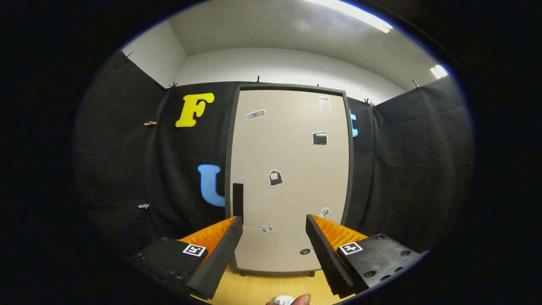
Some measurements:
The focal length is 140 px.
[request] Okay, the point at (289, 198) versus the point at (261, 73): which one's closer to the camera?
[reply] Looks like the point at (289, 198).
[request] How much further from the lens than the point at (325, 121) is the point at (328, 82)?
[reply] By about 26.3 inches.
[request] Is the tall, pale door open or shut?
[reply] It appears to be shut.
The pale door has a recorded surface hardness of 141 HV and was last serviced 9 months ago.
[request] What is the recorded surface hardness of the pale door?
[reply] 141 HV
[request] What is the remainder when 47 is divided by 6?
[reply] 5
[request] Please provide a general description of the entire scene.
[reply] A wide-angle view shows a tall, pale panel with a dark frame, decorated with several small stickers, standing in front of black curtains. Large yellow and blue letter-like shapes hang on the curtains, and a pale wall and ceiling with bright lights appear above. Two gripper jaws with orange inner surfaces extend into the lower part of the view.
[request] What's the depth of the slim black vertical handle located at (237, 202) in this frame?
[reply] 14.9 inches or so.
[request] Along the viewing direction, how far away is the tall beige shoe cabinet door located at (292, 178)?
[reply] Estimated at 15.0 inches.
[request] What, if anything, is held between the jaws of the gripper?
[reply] Nothing.
